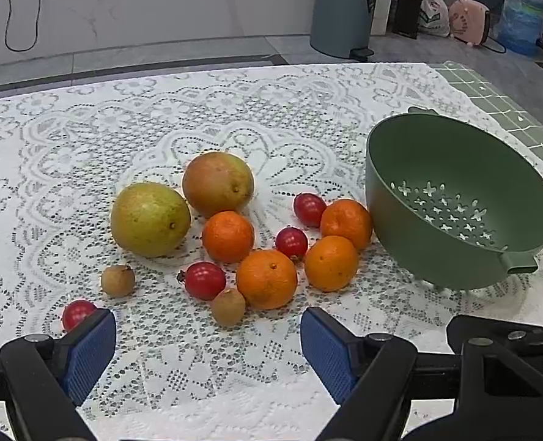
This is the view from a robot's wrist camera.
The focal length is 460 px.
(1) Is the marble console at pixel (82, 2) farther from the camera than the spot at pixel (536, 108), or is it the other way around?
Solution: spot at pixel (536, 108)
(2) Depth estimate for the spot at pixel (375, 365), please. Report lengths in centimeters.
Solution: 9.3
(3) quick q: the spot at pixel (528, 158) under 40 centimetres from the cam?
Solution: nope
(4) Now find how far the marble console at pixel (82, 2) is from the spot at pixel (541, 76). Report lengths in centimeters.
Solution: 223.6
